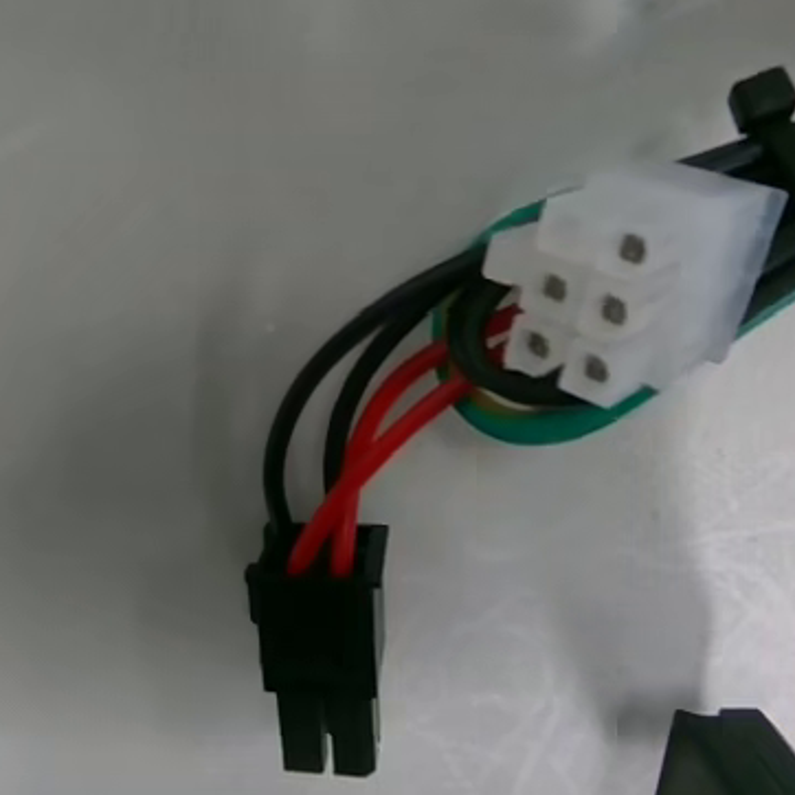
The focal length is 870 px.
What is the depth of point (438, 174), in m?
0.09
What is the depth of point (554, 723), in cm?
10.9
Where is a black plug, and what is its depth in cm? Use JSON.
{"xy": [321, 653], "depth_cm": 9.2}
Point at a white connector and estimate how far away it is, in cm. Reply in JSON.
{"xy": [620, 282], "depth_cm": 5.4}
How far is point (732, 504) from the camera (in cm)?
10.0
